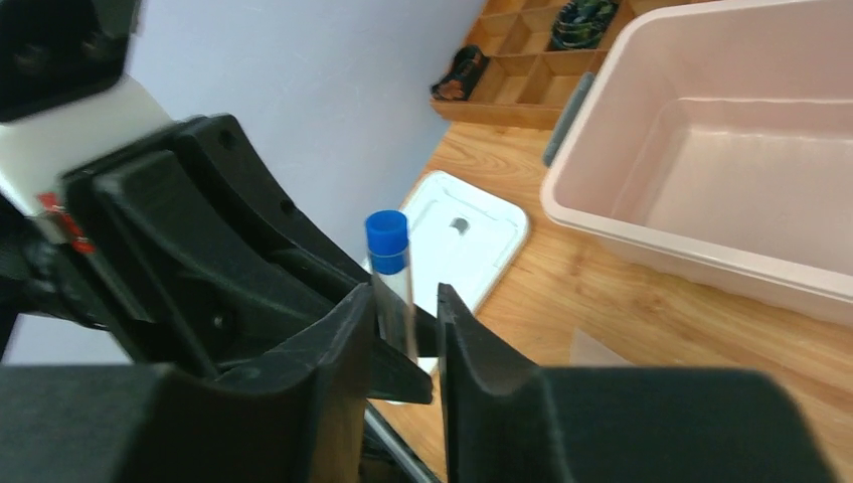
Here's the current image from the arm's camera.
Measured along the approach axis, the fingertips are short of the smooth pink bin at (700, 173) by 25.3cm.
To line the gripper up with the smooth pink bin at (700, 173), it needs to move 28.8cm to the right.
